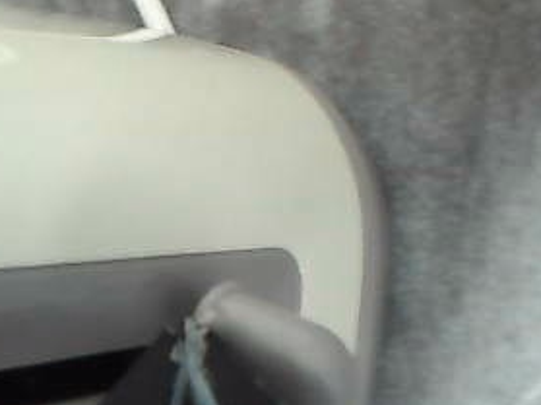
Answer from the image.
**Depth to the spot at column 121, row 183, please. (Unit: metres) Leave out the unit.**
0.140

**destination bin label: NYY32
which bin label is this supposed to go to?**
NYY32

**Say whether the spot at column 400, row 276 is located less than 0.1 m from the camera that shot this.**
No

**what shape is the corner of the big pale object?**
rounded

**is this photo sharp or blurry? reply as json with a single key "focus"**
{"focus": "blurry"}

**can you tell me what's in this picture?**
a blurry close-up of a pale, smooth object with a rounded corner and a grey panel, against a mottled grey background.

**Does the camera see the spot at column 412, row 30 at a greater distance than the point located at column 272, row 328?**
Yes

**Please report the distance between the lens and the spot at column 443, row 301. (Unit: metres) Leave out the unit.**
0.191

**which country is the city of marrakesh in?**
morocco

